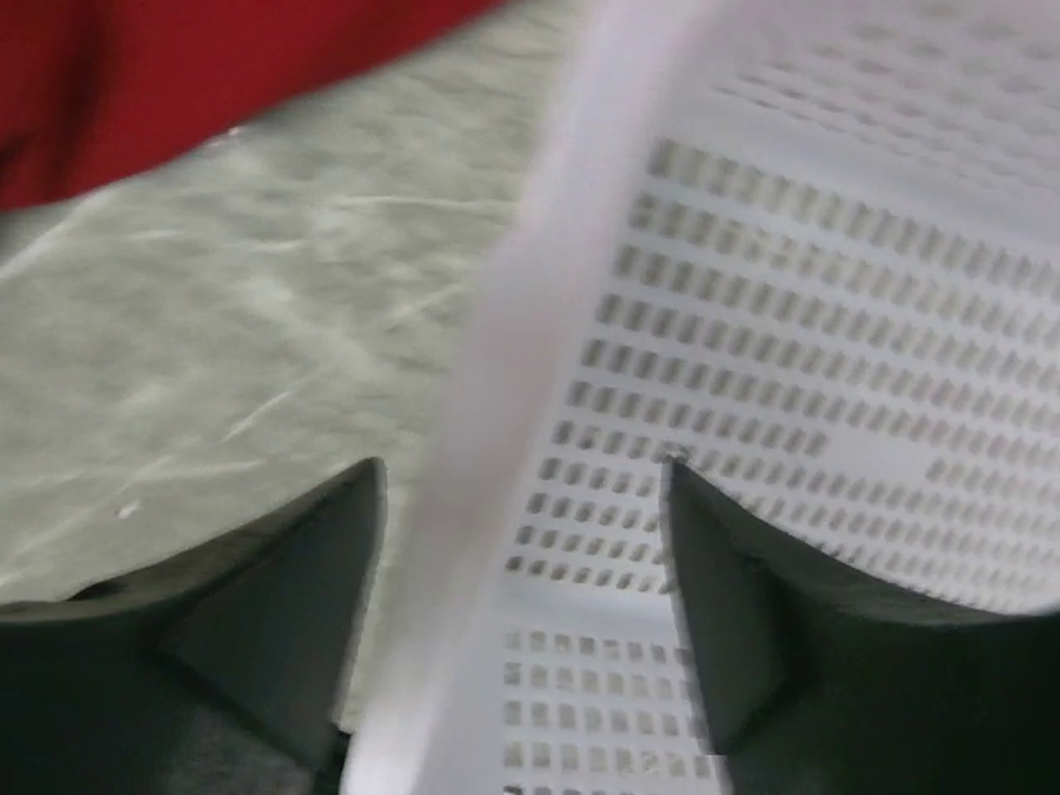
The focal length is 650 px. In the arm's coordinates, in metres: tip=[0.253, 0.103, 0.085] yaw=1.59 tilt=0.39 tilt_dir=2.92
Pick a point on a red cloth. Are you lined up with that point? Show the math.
Red cloth: pixel (116, 86)
Going straight down, the gripper lands at: (507, 343)
Gap right in the image ≈ -0.094 m
Gap up in the image ≈ 0.080 m
Image right, in the arm's axes = (cos(yaw), sin(yaw)) = (cos(1.59), sin(1.59)) = (-0.019, 1.000)
Image up, in the arm's axes = (-sin(yaw), cos(yaw)) = (-1.000, -0.019)
Move = gap right * image right + gap up * image up = -0.094 * (-0.019, 1.000) + 0.080 * (-1.000, -0.019) = (-0.078, -0.096) m
Target = tip + move = (0.253, 0.103) + (-0.078, -0.096) = (0.175, 0.007) m
Distance to move = sqrt((-0.078)^2 + (-0.096)^2) = 0.124 m
Lined up (within 0.02 m)? 0.124 >= 0.02, so no
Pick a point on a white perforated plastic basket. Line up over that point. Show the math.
White perforated plastic basket: pixel (774, 269)
Going straight down, the gripper lands at: (507, 343)
Gap right in the image ≈ 0.087 m
Gap up in the image ≈ 0.022 m
Image right, in the arm's axes = (cos(yaw), sin(yaw)) = (cos(1.59), sin(1.59)) = (-0.019, 1.000)
Image up, in the arm's axes = (-sin(yaw), cos(yaw)) = (-1.000, -0.019)
Move = gap right * image right + gap up * image up = 0.087 * (-0.019, 1.000) + 0.022 * (-1.000, -0.019) = (-0.024, 0.087) m
Target = tip + move = (0.253, 0.103) + (-0.024, 0.087) = (0.229, 0.190) m
Distance to move = sqrt((-0.024)^2 + 0.087^2) = 0.090 m
Lined up to begin with (within 0.02 m)? 0.090 >= 0.02, so no
